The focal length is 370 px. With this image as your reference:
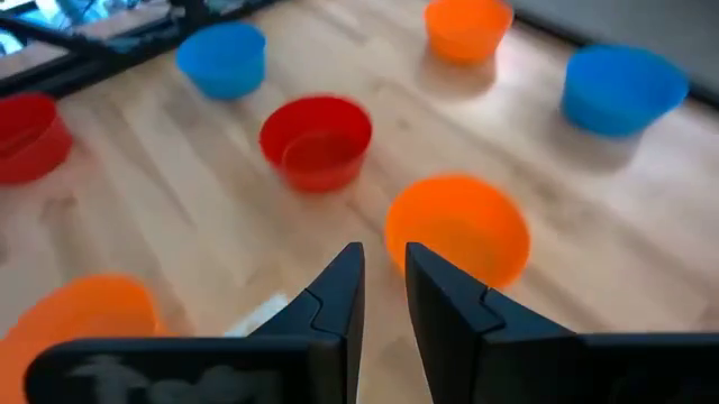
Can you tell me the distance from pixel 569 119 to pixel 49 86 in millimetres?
692

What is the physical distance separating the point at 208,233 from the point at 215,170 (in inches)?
3.41

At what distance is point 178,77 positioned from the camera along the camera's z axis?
0.53 meters

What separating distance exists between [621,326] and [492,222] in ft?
0.43

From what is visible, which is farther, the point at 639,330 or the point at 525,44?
the point at 525,44

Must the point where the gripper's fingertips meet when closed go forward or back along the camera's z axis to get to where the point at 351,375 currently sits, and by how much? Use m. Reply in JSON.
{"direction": "back", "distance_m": 0.038}

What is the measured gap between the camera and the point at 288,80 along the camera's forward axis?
510 mm

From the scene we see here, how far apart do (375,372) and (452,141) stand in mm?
262

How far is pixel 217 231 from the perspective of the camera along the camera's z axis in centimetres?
37.2

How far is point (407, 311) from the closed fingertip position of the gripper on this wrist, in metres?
0.22

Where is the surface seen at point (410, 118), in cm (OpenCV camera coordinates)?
(6.4, -10.0, 45.1)

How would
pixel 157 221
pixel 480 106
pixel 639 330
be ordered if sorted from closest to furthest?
1. pixel 639 330
2. pixel 157 221
3. pixel 480 106

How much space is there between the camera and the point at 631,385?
0.04 metres

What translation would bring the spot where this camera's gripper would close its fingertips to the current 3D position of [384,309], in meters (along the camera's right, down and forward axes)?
(0.012, 0.076, 0.207)

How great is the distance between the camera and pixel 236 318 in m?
0.32

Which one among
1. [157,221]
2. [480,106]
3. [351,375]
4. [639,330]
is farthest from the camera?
[480,106]

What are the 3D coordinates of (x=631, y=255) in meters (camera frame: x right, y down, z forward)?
(0.250, 0.051, 0.331)

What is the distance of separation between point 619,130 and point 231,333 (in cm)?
44.7

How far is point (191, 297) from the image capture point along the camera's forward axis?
333 mm

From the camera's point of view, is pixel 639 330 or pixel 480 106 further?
pixel 480 106

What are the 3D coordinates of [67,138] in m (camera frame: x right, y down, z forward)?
(-0.360, -0.076, 0.449)

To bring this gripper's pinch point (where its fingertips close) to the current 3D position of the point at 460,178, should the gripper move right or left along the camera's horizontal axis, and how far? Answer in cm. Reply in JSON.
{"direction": "right", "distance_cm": 8.3}

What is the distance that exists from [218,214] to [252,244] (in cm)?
5.5

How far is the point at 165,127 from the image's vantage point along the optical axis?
46.9 cm

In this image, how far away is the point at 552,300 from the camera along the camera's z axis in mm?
312

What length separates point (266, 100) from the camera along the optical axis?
1.598 feet
